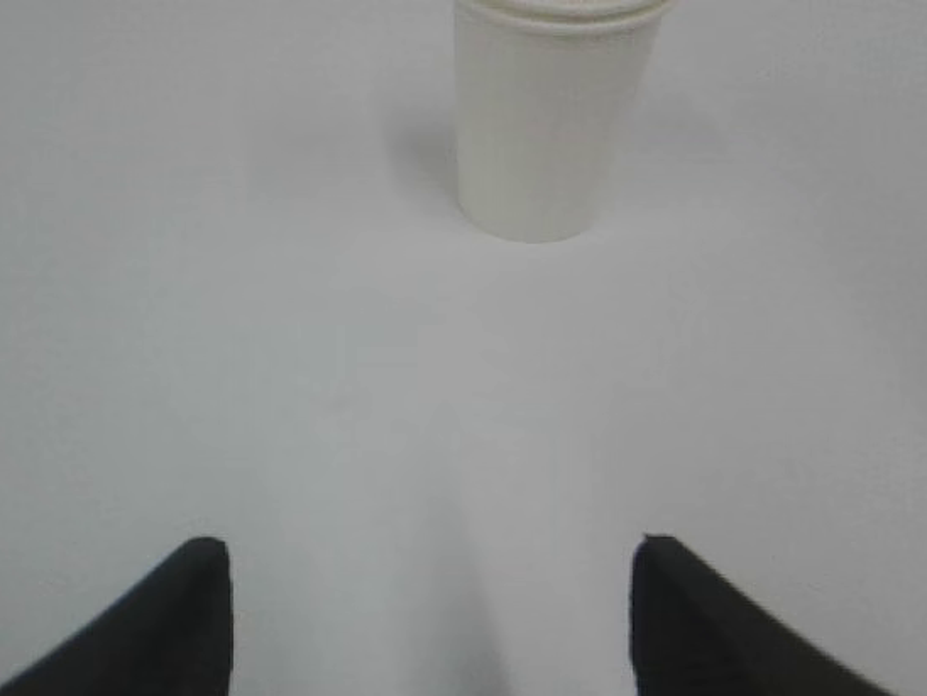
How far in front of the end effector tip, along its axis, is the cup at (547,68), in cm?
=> 16.3 cm
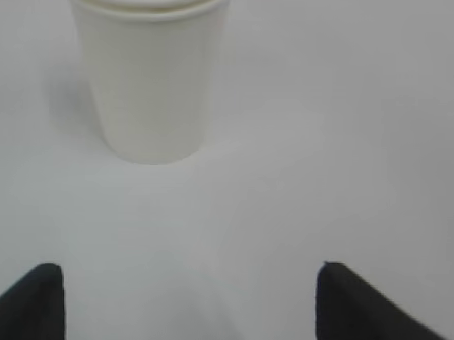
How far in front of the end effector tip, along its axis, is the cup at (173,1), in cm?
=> 8.4 cm
